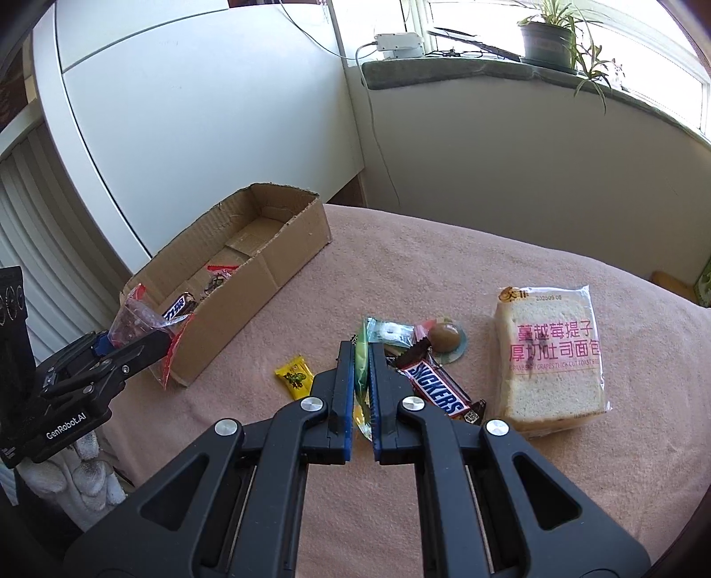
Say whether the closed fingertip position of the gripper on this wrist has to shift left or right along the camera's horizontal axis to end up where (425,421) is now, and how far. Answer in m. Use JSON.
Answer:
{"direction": "right", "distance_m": 0.019}

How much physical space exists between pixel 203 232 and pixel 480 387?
39.2 cm

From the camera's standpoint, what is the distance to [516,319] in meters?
0.18

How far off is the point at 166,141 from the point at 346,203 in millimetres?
624

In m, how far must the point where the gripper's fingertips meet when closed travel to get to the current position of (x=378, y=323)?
0.10

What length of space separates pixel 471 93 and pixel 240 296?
61.2 centimetres

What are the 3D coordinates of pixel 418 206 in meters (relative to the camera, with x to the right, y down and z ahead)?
(0.178, -0.215, 0.754)

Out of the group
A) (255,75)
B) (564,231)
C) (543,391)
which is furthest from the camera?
(564,231)

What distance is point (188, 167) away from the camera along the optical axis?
1.130 ft

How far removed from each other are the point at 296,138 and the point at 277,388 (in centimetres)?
51.3

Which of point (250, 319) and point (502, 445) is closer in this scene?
point (502, 445)

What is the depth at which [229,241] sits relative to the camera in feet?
1.26

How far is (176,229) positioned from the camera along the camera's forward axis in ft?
1.18

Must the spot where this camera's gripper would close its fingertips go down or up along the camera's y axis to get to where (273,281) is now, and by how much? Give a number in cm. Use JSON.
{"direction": "up", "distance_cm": 3.6}

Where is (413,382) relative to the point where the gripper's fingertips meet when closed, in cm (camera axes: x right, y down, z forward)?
(3.9, 3.6, 5.5)

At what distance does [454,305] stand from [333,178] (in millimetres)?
548

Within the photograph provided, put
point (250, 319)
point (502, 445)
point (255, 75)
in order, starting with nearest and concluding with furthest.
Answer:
1. point (502, 445)
2. point (250, 319)
3. point (255, 75)

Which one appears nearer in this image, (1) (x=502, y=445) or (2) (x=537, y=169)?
(1) (x=502, y=445)

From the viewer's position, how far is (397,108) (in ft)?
1.93

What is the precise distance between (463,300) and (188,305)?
296mm

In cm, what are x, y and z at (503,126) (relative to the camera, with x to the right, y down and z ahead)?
(33.1, -35.0, 48.3)

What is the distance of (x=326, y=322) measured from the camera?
25.6 centimetres

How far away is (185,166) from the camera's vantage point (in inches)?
13.41

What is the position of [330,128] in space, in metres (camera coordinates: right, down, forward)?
(-0.065, -0.382, 0.609)

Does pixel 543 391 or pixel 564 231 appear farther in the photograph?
pixel 564 231

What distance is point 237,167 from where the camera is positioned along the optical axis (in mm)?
427

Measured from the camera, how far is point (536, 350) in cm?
15.8
